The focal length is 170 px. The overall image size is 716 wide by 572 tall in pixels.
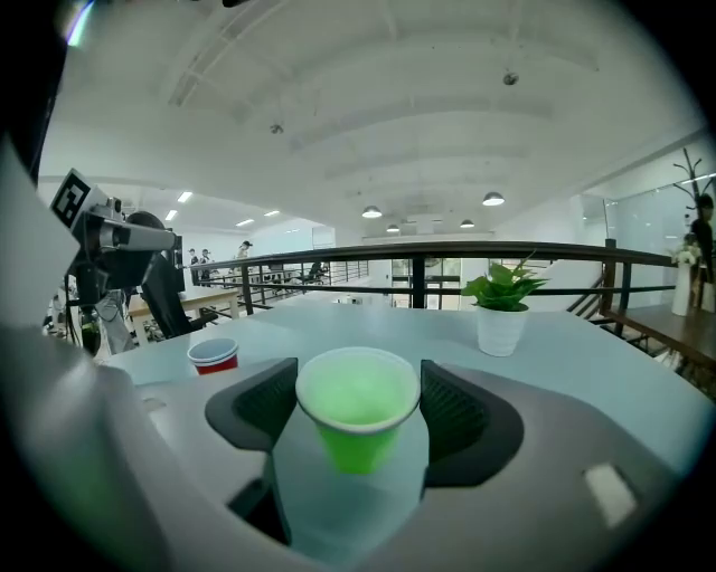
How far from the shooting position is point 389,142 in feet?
10.670

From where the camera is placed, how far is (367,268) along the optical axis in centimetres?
840.7

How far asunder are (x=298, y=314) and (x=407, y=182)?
18.132 ft

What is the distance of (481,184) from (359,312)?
238.17 inches

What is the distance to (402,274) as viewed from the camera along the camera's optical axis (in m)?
8.374

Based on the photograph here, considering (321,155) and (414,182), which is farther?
(414,182)

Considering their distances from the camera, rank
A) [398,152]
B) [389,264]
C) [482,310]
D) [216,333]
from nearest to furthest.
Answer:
[482,310] < [216,333] < [398,152] < [389,264]

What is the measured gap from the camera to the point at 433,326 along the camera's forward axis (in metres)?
0.469

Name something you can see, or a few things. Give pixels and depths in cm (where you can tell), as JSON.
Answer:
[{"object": "small potted plant", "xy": [499, 307], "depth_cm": 26.3}, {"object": "green cup", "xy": [356, 418]}]

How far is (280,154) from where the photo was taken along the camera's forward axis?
3123mm

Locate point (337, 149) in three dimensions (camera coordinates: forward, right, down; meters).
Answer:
(3.472, -0.524, -3.130)

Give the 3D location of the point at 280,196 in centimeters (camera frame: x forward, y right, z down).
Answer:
(364.4, -190.8, -201.0)

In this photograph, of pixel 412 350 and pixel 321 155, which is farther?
pixel 321 155

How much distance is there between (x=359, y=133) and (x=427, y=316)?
13.294 ft

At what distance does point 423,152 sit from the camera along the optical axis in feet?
11.495

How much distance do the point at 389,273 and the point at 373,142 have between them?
5.982 m

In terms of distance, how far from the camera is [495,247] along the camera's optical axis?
2.105 feet

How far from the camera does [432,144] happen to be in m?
3.173
